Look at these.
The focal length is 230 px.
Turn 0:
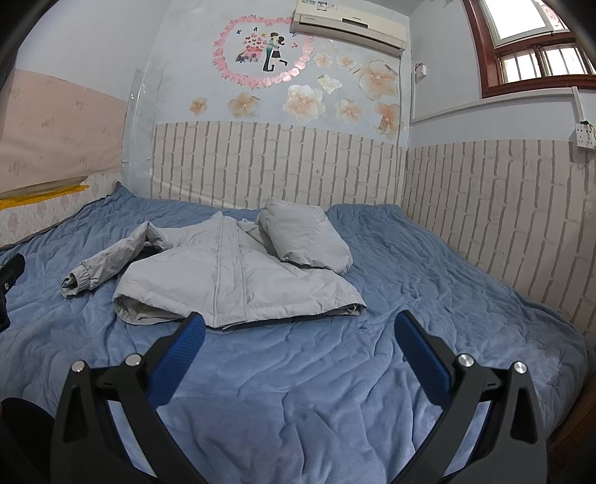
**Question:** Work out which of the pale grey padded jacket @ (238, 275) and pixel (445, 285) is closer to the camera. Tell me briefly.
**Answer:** The pale grey padded jacket @ (238, 275), I think.

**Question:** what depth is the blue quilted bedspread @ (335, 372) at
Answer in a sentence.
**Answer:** I'd estimate 13.0 inches.

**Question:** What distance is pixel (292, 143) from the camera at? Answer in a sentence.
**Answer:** Its depth is about 58.3 inches.

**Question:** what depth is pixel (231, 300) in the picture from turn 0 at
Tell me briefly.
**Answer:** Looks like 17.2 inches.

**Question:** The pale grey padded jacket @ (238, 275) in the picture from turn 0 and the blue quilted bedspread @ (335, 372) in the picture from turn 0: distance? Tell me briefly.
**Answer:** Close to 12.3 inches.

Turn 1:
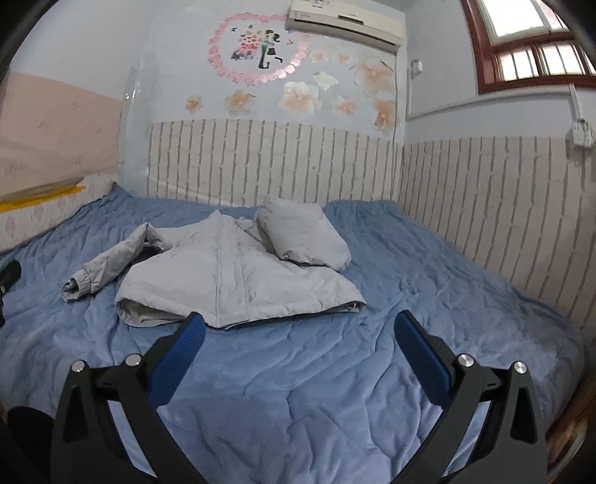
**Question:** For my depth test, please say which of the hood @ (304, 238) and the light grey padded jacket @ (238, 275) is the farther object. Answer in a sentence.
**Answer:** The hood is farther.

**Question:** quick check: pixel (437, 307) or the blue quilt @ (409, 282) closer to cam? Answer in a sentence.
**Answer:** Pixel (437, 307) is in front.

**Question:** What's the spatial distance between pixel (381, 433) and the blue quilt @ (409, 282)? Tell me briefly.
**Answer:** About 21.0 inches.

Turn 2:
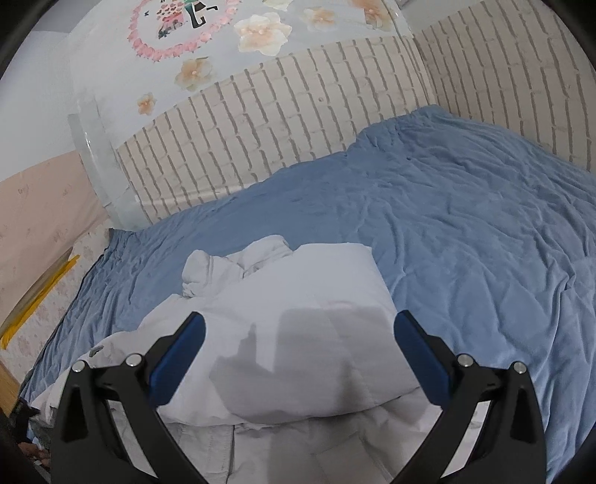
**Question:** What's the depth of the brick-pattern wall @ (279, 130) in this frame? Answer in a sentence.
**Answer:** Its depth is about 42.5 inches.

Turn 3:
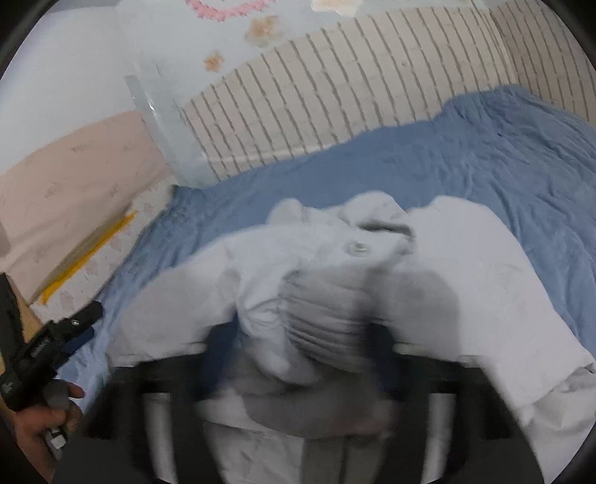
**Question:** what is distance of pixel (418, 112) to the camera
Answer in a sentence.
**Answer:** Its depth is about 34.1 inches.

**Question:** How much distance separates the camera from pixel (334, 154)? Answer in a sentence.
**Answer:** Pixel (334, 154) sits about 34.6 inches away.

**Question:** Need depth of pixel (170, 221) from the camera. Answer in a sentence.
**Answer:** Pixel (170, 221) sits about 43.7 inches away.

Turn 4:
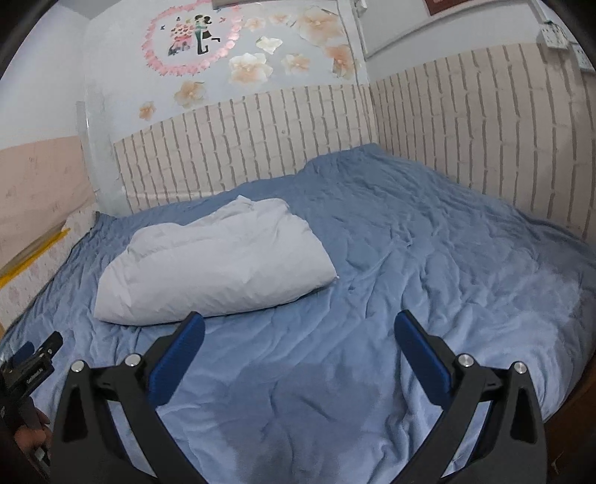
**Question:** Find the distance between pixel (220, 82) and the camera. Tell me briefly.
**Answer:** Maybe 46.3 inches.

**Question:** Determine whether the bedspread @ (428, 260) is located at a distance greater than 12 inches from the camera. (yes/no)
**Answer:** yes

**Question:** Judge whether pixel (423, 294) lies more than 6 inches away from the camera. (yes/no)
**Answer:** yes

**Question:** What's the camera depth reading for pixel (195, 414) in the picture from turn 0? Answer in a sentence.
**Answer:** It's 8.2 inches away.

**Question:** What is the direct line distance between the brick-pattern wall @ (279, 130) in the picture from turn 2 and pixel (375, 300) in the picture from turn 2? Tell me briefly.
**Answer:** ~42.6 inches

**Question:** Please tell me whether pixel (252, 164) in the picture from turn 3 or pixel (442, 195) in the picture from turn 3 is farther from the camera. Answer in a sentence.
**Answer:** Pixel (252, 164) in the picture from turn 3 sits farther back.

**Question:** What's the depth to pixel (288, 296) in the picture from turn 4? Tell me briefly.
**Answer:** 15.7 inches or so.

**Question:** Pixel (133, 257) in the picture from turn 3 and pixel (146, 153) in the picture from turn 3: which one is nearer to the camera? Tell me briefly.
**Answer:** Pixel (133, 257) in the picture from turn 3, it seems.

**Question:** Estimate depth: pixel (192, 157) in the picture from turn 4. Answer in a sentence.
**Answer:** I'd estimate 53.6 inches.

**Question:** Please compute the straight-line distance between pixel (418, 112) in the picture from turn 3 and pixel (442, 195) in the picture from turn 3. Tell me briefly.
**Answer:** Estimated: 31.8 inches.

